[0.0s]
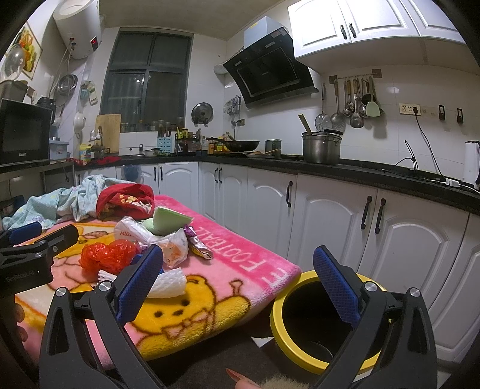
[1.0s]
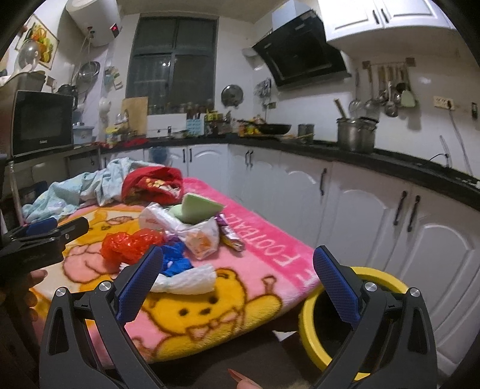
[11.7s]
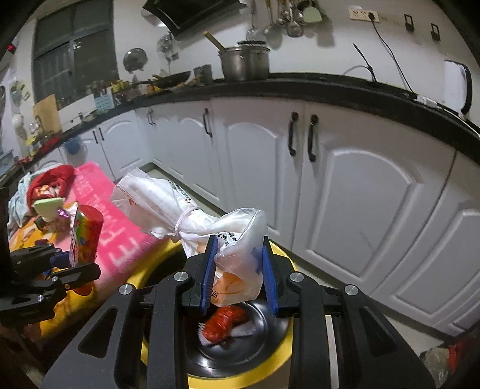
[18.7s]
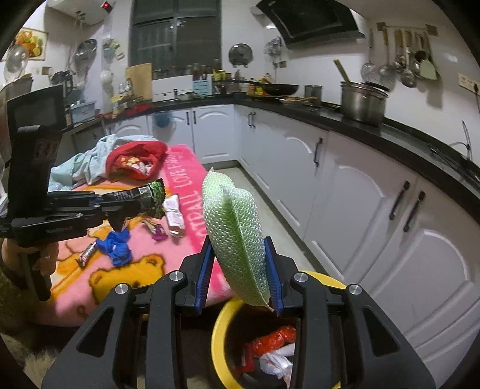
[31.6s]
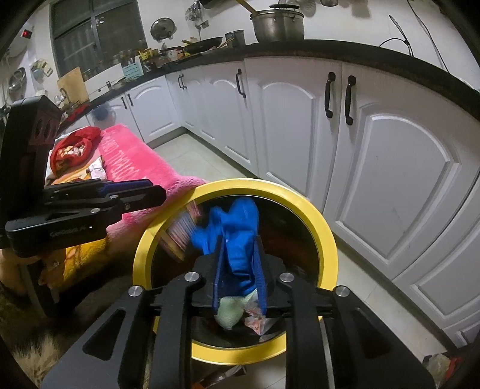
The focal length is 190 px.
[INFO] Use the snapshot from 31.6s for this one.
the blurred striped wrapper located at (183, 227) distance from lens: 29.2 cm
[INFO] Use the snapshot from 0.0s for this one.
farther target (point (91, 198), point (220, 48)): point (220, 48)
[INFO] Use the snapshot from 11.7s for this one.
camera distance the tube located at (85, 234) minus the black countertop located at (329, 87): -19.4 cm
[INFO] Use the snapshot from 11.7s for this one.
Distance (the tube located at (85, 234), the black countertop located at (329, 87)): 46.3 cm
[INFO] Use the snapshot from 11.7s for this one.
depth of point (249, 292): 11.8 cm
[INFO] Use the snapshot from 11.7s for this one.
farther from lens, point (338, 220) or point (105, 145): point (105, 145)
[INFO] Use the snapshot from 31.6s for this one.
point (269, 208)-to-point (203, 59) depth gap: 43.6 cm
